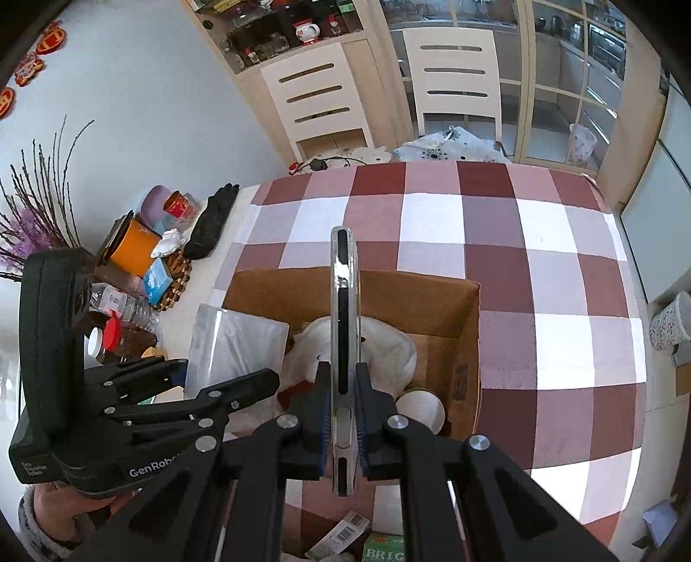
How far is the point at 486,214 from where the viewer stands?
31.5cm

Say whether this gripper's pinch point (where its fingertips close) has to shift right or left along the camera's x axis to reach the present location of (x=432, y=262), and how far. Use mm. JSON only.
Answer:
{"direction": "right", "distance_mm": 113}

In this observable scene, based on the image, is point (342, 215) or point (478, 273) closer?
point (478, 273)

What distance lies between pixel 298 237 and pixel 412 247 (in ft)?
0.66

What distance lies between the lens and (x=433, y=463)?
6.4 cm

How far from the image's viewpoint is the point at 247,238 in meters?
0.51

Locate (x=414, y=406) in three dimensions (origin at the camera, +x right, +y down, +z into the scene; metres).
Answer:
(0.068, 0.107, 0.234)

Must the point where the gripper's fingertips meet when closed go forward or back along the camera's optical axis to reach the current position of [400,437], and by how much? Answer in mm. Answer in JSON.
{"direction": "back", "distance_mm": 52}

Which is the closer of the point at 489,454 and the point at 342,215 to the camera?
the point at 489,454

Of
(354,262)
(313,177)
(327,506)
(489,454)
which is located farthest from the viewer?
(313,177)

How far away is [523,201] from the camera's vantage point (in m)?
0.29

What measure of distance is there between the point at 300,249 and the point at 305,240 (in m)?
0.02

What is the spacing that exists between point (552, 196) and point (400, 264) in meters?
0.26

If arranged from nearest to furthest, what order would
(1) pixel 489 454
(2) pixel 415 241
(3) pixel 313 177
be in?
1. (1) pixel 489 454
2. (2) pixel 415 241
3. (3) pixel 313 177

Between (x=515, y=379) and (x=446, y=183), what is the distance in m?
0.29

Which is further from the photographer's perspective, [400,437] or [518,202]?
[518,202]

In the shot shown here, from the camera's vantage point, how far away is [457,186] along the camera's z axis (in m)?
0.35

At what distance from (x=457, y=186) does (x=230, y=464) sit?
0.41m

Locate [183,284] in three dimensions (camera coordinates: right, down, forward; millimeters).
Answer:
(-369, -24, 533)

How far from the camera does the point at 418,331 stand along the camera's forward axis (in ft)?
0.94

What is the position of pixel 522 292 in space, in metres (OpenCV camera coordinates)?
(0.212, -0.003, 0.263)

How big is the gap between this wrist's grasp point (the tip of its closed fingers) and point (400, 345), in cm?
15.5

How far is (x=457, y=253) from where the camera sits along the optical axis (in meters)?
0.32

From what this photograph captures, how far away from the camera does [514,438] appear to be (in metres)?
0.21

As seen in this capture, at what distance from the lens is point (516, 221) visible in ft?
0.95

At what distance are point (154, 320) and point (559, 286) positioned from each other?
764 mm

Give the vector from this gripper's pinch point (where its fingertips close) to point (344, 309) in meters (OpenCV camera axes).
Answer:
(-0.001, -0.030, -0.008)
